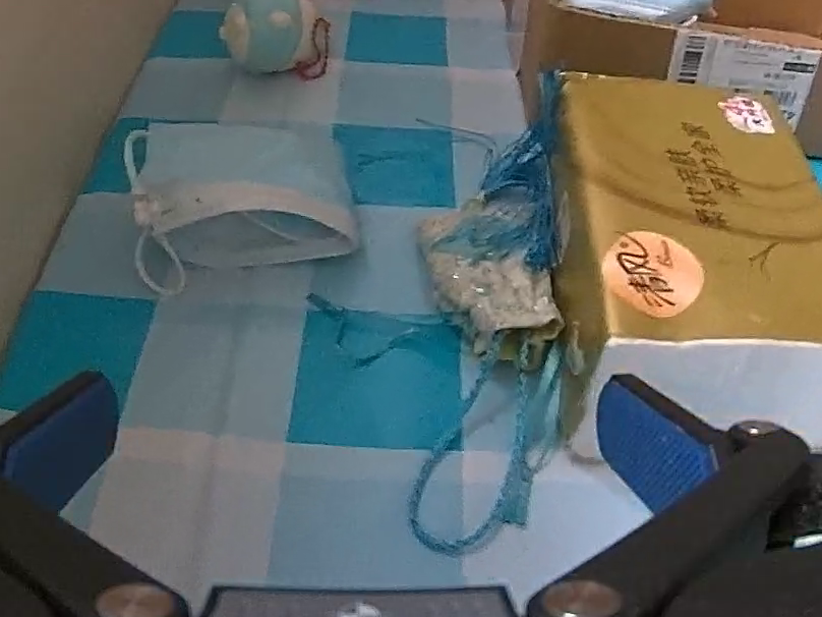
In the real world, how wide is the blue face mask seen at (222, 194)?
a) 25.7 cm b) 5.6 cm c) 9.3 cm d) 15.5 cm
b
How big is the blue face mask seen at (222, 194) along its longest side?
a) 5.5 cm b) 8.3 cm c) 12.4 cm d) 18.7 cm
b
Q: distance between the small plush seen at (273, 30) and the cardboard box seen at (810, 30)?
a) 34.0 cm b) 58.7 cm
a
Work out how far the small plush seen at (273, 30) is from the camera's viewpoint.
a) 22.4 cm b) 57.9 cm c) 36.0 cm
c
